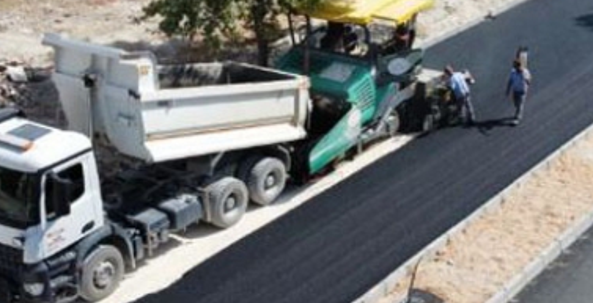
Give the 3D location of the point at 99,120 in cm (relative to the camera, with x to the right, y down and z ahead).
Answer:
(-310, -50, 1487)

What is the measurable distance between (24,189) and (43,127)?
1089 millimetres

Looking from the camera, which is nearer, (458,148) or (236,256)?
(236,256)

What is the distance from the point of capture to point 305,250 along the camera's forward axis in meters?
15.2

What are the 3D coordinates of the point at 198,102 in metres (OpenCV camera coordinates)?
(-1.56, -0.78, 15.09)

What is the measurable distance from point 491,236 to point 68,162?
6880 mm

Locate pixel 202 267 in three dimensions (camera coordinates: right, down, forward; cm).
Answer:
(-148, 182, 1484)

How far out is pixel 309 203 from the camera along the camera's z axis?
16887 mm

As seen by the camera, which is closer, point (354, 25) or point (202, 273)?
point (202, 273)

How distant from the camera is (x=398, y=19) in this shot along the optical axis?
18.6 meters

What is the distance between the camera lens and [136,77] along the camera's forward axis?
14.1m

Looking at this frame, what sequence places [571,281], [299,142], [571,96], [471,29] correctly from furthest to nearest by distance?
[471,29] > [571,96] > [299,142] > [571,281]

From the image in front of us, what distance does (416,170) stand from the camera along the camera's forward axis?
18018 millimetres

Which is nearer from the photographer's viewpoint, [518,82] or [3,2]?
[518,82]

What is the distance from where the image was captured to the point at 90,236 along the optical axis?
1378 cm

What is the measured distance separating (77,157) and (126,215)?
5.70 feet

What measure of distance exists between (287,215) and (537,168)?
490 centimetres

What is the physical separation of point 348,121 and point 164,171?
12.3 ft

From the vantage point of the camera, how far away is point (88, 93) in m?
14.8

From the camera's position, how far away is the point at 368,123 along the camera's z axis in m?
18.5

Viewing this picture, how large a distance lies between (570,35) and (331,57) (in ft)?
31.1

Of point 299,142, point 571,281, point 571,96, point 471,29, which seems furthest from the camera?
point 471,29

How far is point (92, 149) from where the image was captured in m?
13.6
